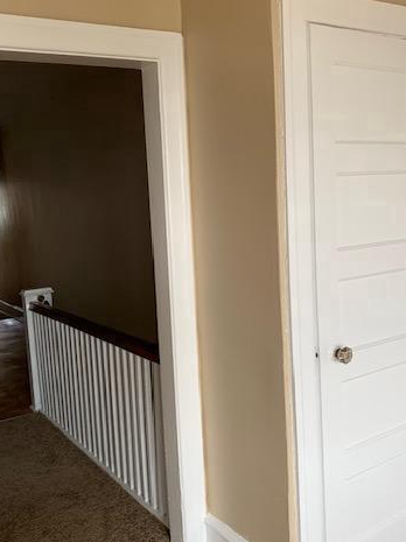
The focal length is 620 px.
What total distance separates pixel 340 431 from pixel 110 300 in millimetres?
2545

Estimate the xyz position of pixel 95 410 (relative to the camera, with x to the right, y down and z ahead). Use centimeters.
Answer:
(-60, 78, 341)

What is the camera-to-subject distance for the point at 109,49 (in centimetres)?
210

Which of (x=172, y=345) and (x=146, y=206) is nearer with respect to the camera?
(x=172, y=345)

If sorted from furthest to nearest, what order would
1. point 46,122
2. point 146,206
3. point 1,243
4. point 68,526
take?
point 1,243 → point 46,122 → point 146,206 → point 68,526

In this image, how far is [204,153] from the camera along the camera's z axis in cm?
225

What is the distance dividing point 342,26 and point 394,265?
84 centimetres

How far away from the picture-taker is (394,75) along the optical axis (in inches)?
85.9

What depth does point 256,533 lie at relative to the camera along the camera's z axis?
2.24m

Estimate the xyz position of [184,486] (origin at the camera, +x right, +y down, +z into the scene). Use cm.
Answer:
(-7, 87, 246)

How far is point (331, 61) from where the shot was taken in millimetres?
2003

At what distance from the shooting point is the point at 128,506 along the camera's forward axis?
2961mm

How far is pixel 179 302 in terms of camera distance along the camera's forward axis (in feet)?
7.77

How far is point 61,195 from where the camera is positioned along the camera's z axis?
5.23 m

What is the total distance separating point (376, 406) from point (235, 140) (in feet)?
3.57

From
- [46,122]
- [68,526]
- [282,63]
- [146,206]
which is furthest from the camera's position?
[46,122]

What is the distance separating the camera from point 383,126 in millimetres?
2158

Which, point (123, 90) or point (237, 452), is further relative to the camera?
point (123, 90)

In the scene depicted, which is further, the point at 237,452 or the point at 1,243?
the point at 1,243

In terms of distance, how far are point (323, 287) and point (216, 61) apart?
86cm

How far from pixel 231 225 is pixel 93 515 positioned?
5.31ft

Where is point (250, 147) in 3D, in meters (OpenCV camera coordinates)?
(0.16, -0.41, 2.03)

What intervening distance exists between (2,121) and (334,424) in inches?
227
